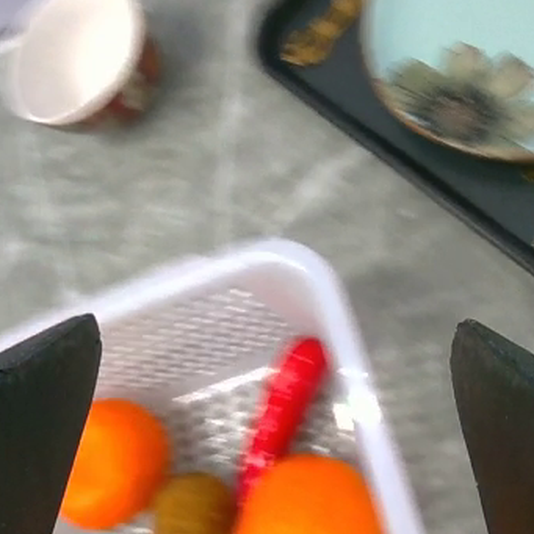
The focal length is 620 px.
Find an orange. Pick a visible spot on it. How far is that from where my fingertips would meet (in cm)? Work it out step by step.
Where the fingertips would meet: at (270, 333), depth ≈ 14.9 cm
Orange: at (121, 459), depth ≈ 34.4 cm
Forward = object depth - fingertip depth = 34.4 - 14.9 = 19.5 cm
Right of the fingertips ≈ -9.1 cm
Down from the fingertips ≈ 9.6 cm
Distance = √(forward² + right² + down²) = √(19.5² + (-9.1)² + 9.6²) = 23.6 cm
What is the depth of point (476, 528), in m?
0.324
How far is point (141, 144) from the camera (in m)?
0.471
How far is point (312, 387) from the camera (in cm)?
34.3
